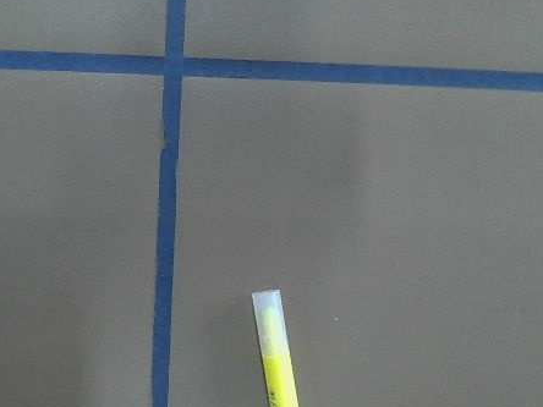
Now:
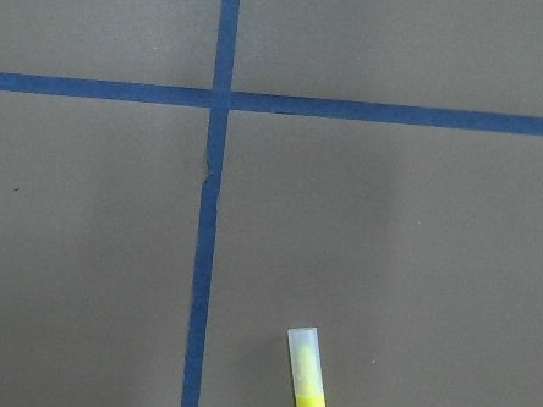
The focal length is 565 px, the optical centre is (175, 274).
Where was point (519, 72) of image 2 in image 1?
[466, 26]
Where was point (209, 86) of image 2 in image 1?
[162, 52]
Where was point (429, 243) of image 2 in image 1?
[385, 201]
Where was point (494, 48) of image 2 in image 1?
[441, 3]
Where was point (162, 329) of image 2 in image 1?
[128, 300]
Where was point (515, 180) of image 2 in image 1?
[465, 134]
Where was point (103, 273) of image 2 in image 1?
[66, 248]
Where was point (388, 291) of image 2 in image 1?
[347, 250]
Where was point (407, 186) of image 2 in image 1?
[362, 145]
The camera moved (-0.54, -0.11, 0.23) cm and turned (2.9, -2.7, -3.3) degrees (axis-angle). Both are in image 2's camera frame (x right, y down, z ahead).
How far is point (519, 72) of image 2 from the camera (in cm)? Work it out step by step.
Match in image 1: (466, 26)
Lens distortion: small
With the camera's turn undone = (466, 26) rotated by (-2.9, 2.7, 3.3) degrees = (507, 71)
Shift in x = 507 - 519 = -12 px
Pixels from centre = 507 - 175 = 332 px
Depth = (focal length * move right - pixels from centre * move ahead) / shift = (565 * (-0.54) - 332 * 0.23) / (-12) = (-305.1 - 76.36) / (-12) = -381.46 / (-12) = 31.8 cm
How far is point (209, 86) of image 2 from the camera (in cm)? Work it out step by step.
Match in image 1: (162, 52)
Lens distortion: small
With the camera's turn undone = (162, 52) rotated by (-2.9, 2.7, 3.3) degrees = (200, 85)
Shift in x = 200 - 209 = -9 px, too small to triangulate
Estimated depth: about 31.8 cm
